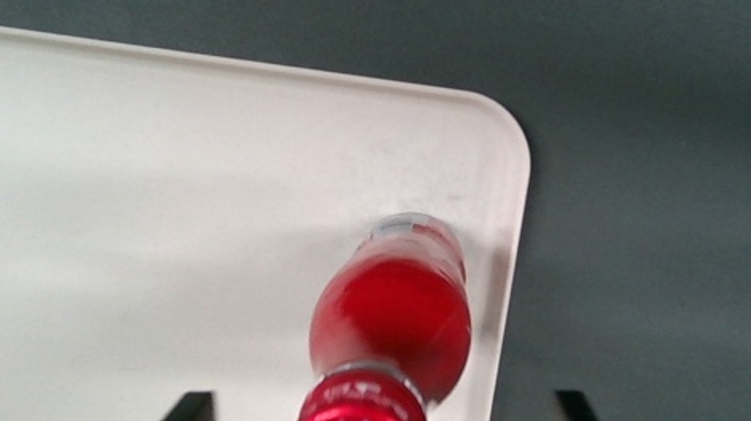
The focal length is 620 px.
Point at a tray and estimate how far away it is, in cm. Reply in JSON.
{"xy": [128, 220], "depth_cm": 30.8}
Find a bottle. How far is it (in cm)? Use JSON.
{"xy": [393, 330], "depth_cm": 16.8}
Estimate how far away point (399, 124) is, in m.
0.30
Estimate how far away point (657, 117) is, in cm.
29.8
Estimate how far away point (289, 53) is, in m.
0.30
